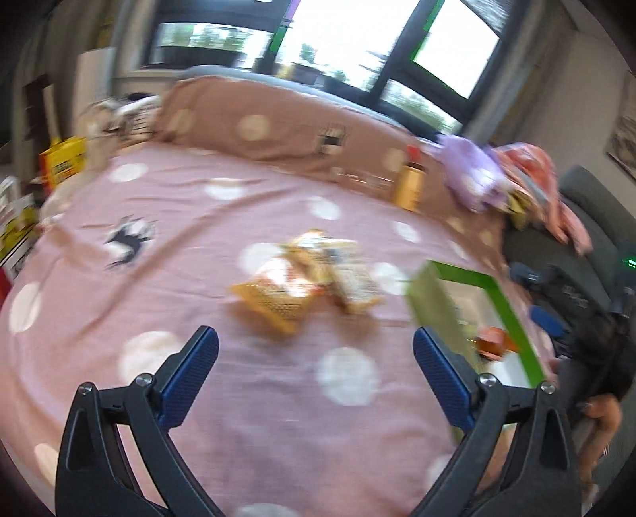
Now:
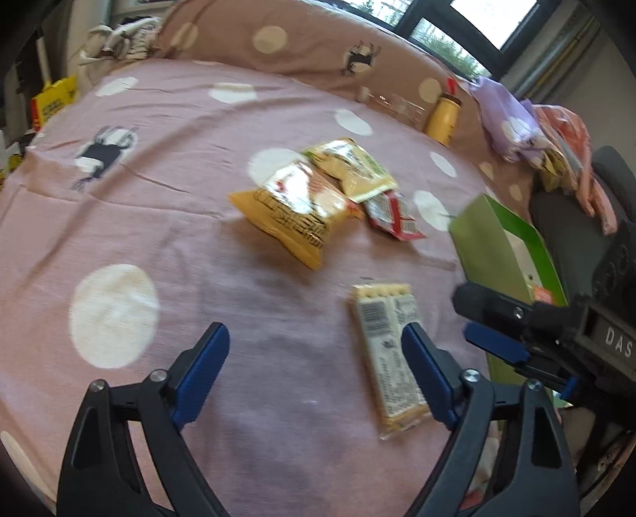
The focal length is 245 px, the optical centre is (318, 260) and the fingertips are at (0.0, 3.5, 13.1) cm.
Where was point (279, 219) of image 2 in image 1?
[264, 303]
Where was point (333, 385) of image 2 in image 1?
[309, 410]
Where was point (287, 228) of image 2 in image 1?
[270, 309]
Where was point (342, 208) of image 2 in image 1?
[311, 290]
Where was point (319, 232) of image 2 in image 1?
[294, 310]
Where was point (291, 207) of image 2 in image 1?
[272, 295]
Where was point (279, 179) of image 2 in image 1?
[263, 274]
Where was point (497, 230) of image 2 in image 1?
[443, 291]
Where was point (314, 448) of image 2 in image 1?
[297, 451]
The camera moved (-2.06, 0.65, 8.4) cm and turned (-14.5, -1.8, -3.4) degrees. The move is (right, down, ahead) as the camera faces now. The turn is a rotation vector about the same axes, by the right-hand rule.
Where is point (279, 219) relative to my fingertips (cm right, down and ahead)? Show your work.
Match in image 1: (264, 303)
Lens distortion: too large to triangulate
Depth by eye ≈ 16.7 cm
Right of the camera = (x − centre x) × depth / focal length = (279 − 318) × 16.7 / 245 = -2.7 cm
Down from the camera = (y − centre y) × depth / focal length = (219 − 260) × 16.7 / 245 = -2.8 cm
Offset = (right, down, depth) − fingertips = (-2.7, -2.8, 16.7) − (0.0, 3.5, 13.1) = (-2.7, -6.3, 3.6) cm
If I closed now, would that point be between the fingertips? no
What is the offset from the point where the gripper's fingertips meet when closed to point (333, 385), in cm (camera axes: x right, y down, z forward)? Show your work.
Match in image 1: (309, 410)
Lens distortion: too large to triangulate
Depth by eye ≈ 14.1 cm
Right of the camera ≈ 1.0 cm
Down from the camera ≈ 8.0 cm
Offset = (right, down, depth) − fingertips = (1.0, 8.0, 14.1) − (0.0, 3.5, 13.1) = (1.0, 4.5, 1.0) cm
If I closed now, would that point be between the fingertips? no
